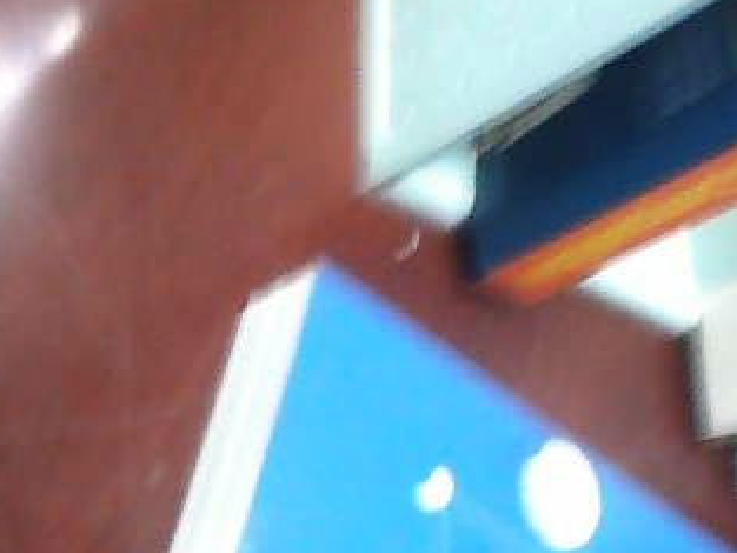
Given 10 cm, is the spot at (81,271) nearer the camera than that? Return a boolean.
false
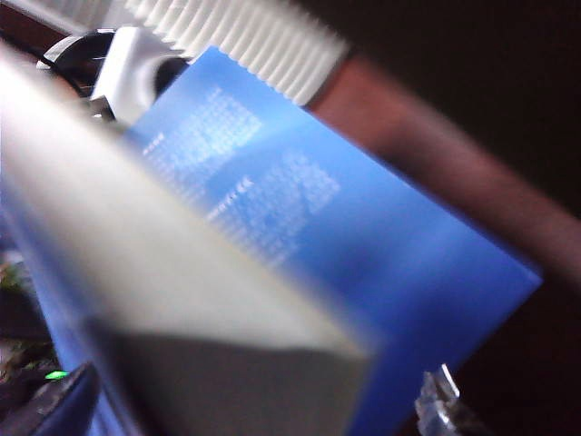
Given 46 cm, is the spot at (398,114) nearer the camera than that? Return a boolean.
true
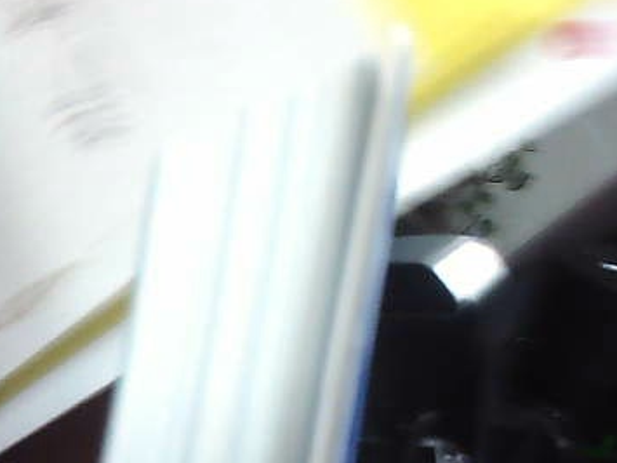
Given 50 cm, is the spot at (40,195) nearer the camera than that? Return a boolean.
true
